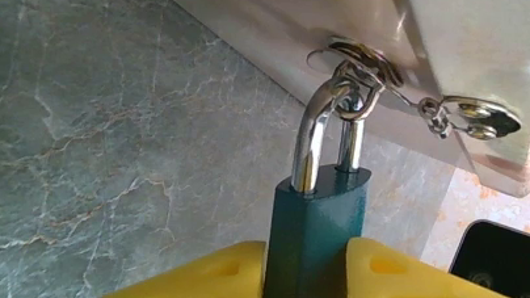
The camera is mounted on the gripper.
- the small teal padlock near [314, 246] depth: 3 in
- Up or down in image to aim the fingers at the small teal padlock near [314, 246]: up
